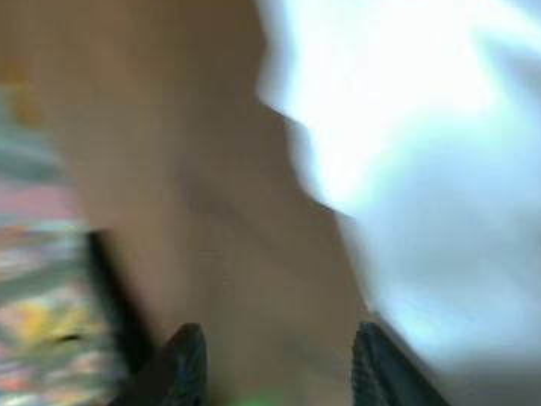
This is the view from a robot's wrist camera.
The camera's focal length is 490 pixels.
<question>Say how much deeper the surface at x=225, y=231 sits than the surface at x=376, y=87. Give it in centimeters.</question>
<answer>9.8</answer>
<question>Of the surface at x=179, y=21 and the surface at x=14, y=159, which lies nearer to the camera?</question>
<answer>surface at x=179, y=21</answer>
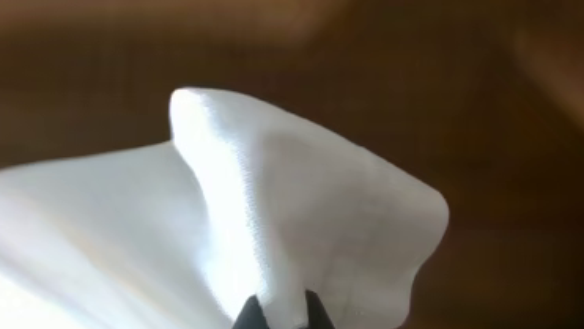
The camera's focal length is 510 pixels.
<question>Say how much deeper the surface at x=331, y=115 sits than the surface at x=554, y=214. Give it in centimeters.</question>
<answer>2.3</answer>
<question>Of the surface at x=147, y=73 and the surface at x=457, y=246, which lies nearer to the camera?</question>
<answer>surface at x=457, y=246</answer>
